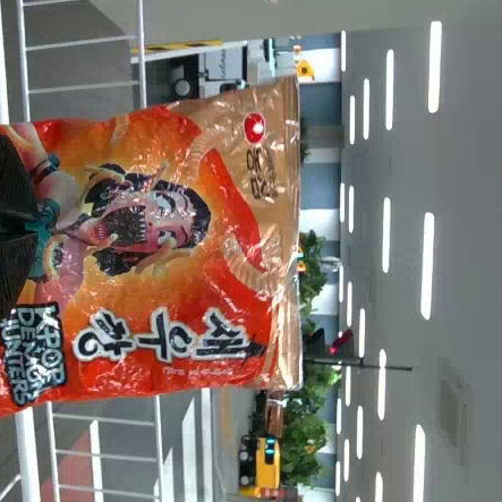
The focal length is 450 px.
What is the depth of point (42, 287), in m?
0.209
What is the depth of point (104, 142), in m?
0.202
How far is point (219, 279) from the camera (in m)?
0.218
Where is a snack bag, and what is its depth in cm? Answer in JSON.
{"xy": [159, 289], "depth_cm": 22.0}
